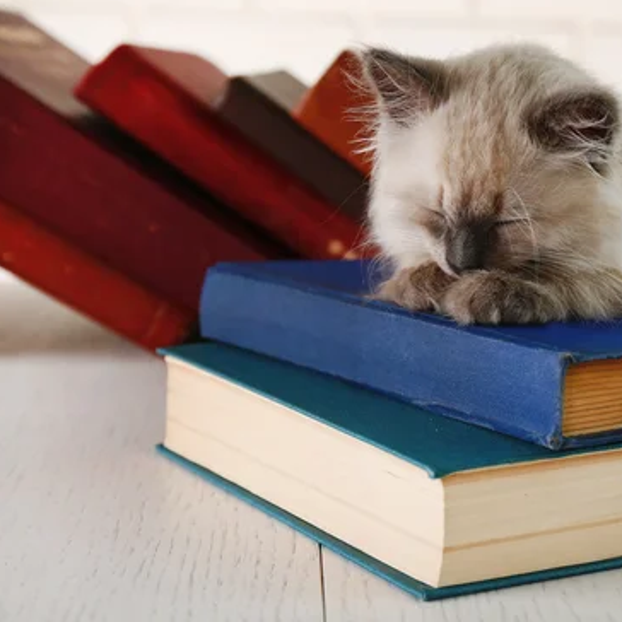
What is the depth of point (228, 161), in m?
1.229
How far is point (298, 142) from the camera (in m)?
1.223
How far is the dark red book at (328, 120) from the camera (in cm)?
121.5
